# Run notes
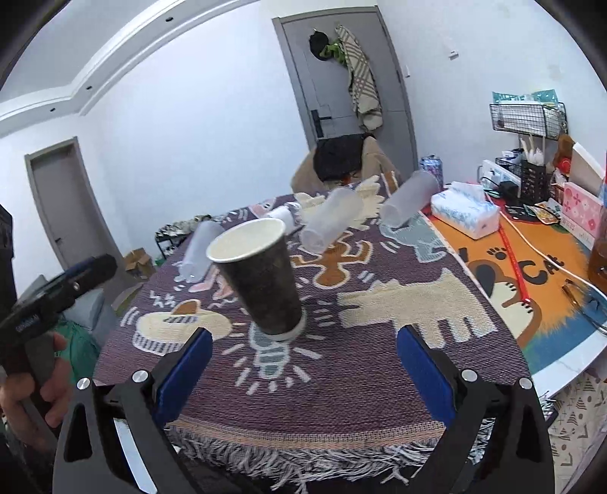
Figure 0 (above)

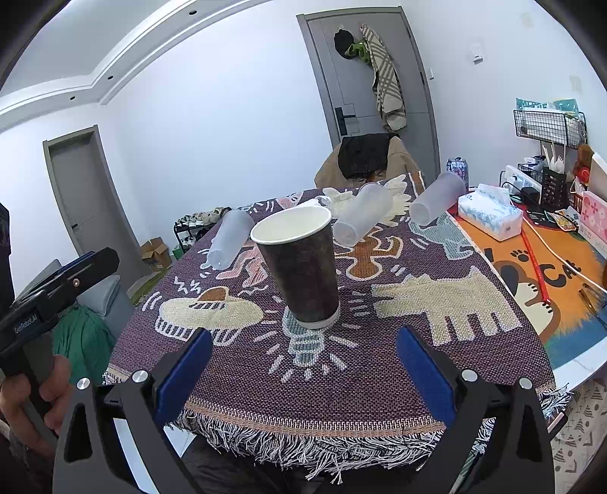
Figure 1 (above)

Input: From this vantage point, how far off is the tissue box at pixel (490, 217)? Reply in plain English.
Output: Maybe 13.3 inches.
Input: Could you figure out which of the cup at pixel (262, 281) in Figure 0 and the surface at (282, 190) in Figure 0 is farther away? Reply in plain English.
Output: I think the surface at (282, 190) in Figure 0.
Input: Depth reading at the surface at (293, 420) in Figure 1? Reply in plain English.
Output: Depth: 7.3 inches.
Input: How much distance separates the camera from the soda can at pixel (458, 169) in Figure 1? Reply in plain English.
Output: The camera is 18.9 inches from the soda can at pixel (458, 169) in Figure 1.
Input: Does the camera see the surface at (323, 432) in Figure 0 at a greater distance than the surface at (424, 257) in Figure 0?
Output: no
